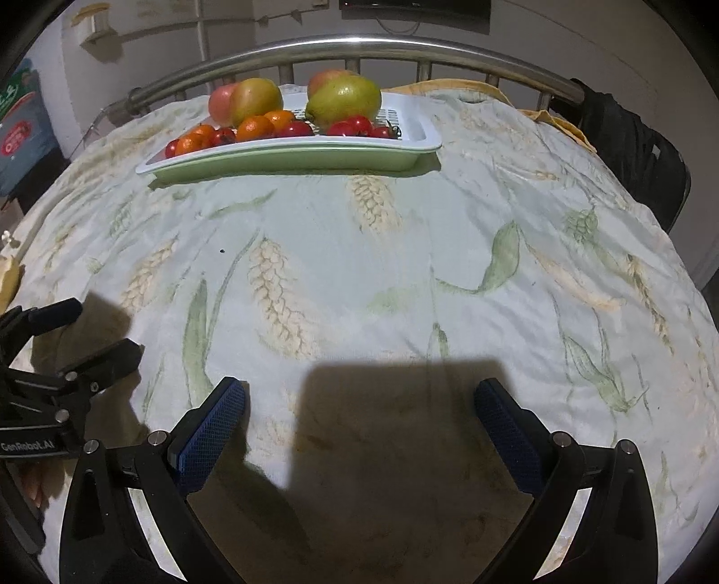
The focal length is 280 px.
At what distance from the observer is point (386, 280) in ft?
0.474

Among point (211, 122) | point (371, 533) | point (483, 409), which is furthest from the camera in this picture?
point (211, 122)

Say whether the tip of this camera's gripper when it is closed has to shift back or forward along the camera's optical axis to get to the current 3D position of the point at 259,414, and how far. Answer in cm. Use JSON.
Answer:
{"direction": "back", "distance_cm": 2.6}

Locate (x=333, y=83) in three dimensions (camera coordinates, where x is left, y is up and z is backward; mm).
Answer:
(25, 225, -222)

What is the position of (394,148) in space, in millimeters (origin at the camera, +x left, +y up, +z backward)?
(-28, 116, -187)

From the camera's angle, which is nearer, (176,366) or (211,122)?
(176,366)

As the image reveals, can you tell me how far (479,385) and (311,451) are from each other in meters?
0.072

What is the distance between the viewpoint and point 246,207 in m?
0.188

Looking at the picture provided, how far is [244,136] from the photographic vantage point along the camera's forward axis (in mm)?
212

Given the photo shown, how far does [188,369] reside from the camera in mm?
113

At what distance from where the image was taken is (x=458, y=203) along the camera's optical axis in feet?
0.624

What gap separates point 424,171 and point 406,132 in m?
0.092

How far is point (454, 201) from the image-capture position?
19.1 centimetres

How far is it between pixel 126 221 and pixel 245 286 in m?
0.187

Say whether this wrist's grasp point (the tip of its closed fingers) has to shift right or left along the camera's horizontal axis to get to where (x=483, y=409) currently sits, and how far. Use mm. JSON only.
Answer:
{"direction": "right", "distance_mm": 49}

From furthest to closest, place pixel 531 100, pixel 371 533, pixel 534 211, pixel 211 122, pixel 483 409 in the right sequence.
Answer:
1. pixel 531 100
2. pixel 211 122
3. pixel 534 211
4. pixel 483 409
5. pixel 371 533

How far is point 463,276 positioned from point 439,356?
52mm

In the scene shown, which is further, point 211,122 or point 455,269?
point 211,122

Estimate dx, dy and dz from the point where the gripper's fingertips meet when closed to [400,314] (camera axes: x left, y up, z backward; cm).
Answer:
(-2.0, 3.0, -0.3)

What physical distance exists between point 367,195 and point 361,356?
12.9 cm

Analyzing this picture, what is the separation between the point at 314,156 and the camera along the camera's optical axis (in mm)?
205

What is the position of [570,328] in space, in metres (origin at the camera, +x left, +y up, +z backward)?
(-0.123, -0.016, -0.124)

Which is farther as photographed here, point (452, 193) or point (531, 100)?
point (531, 100)

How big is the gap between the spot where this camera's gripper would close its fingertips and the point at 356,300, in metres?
0.037

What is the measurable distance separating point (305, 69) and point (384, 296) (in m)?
0.571

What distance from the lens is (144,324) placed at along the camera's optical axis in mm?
124

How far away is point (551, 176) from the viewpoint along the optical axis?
0.751ft
